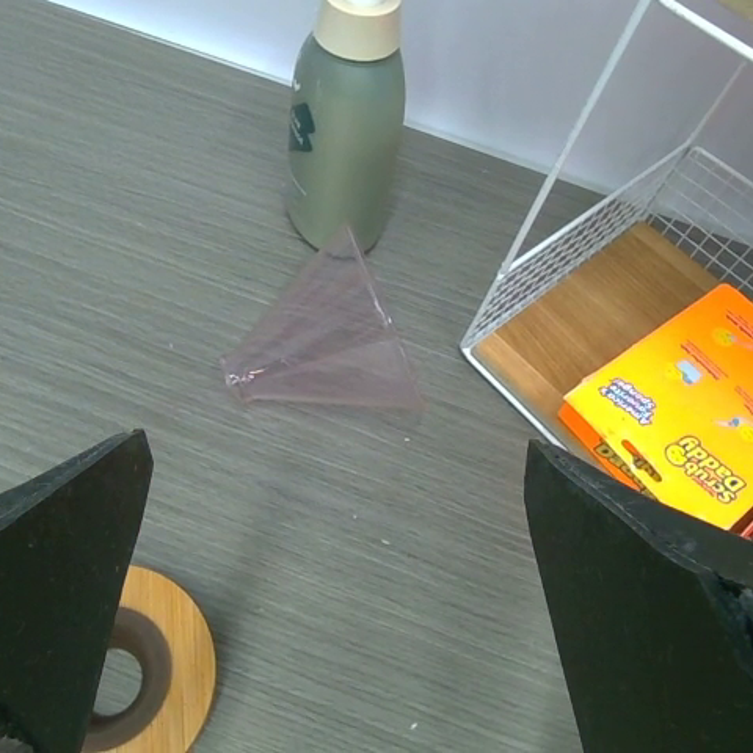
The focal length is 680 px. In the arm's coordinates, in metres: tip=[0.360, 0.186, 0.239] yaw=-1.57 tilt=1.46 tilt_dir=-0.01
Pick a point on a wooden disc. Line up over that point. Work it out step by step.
Wooden disc: pixel (154, 596)
Where the gripper would land: (295, 659)
Gap right in the image ~ -0.069 m
Gap up in the image ~ 0.022 m
Image right, in the arm's axes = (cos(yaw), sin(yaw)) = (cos(-1.57), sin(-1.57)) = (0.001, -1.000)
Image up, in the arm's axes = (-sin(yaw), cos(yaw)) = (1.000, 0.001)
Move = gap right * image right + gap up * image up = -0.069 * (0.001, -1.000) + 0.022 * (1.000, 0.001) = (0.022, 0.069) m
New position = tip + move = (0.360, 0.186) + (0.022, 0.069) = (0.382, 0.255) m
Length of the move = sqrt(0.022**2 + 0.069**2) = 0.072 m
Lined up before moving (within 0.02 m)? 0.072 >= 0.02, so no
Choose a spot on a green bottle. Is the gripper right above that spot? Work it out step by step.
Green bottle: pixel (349, 85)
Where the gripper would land: (295, 659)
Gap right in the image ~ 0.013 m
Gap up in the image ~ 0.264 m
Image right, in the arm's axes = (cos(yaw), sin(yaw)) = (cos(-1.57), sin(-1.57)) = (0.001, -1.000)
Image up, in the arm's axes = (-sin(yaw), cos(yaw)) = (1.000, 0.001)
Move = gap right * image right + gap up * image up = 0.013 * (0.001, -1.000) + 0.264 * (1.000, 0.001) = (0.264, -0.013) m
New position = tip + move = (0.360, 0.186) + (0.264, -0.013) = (0.624, 0.173) m
Length of the move = sqrt(0.264**2 + (-0.013)**2) = 0.264 m
Lined up (within 0.02 m)? 0.264 >= 0.02, so no
